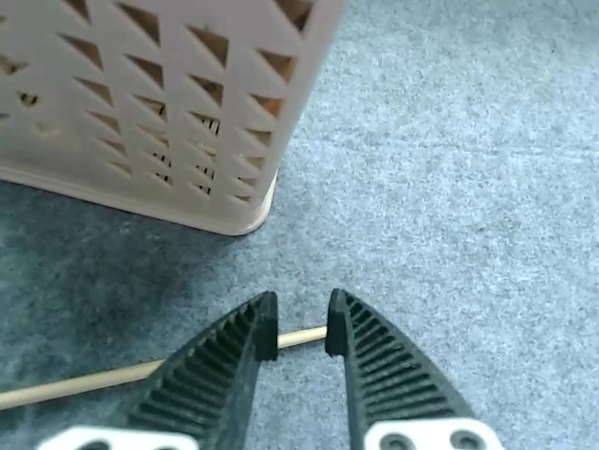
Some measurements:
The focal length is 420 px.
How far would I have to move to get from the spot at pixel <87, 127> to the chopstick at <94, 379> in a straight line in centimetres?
~9.2 centimetres

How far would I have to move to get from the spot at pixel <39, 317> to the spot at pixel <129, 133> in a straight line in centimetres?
~8.9 centimetres

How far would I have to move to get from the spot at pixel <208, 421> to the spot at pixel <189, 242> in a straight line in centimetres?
~12.3 centimetres

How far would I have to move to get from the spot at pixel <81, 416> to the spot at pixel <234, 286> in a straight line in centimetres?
~7.6 centimetres

